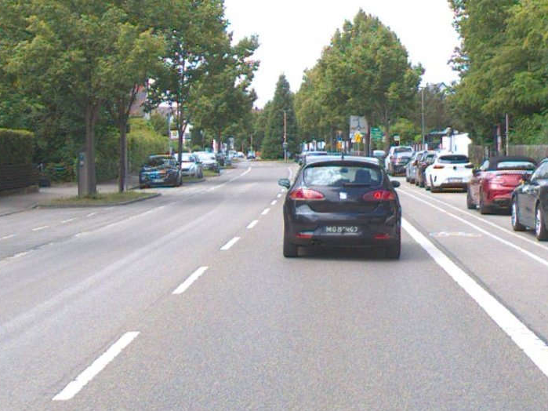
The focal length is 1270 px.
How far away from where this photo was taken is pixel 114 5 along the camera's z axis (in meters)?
41.0

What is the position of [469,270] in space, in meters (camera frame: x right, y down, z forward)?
(2.56, 0.81, 16.44)

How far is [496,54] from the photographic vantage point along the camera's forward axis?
60080 mm

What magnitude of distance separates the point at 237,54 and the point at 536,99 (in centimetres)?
2144

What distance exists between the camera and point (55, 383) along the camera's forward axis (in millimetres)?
8578

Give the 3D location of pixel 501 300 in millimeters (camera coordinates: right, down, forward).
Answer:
(2368, 946, 13122)

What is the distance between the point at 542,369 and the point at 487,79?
51.9 metres

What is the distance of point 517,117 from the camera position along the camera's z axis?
60.6m

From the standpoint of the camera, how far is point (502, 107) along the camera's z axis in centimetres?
5533

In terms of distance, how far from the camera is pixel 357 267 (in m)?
16.8

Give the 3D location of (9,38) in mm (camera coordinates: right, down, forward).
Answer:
(-8513, -5154, 41295)

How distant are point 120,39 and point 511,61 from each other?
22.5 metres

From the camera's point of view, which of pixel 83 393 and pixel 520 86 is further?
pixel 520 86

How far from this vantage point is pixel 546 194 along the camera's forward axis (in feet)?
72.8

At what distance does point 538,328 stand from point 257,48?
59858mm

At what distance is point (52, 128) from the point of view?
223ft

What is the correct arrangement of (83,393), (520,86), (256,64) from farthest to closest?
(256,64) > (520,86) > (83,393)

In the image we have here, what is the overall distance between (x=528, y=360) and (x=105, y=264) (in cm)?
954

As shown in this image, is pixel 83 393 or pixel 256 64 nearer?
pixel 83 393

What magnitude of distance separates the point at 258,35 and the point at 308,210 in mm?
53536

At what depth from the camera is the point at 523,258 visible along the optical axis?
18.4 m

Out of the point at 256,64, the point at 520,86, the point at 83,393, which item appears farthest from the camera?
the point at 256,64

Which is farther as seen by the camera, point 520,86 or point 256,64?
point 256,64
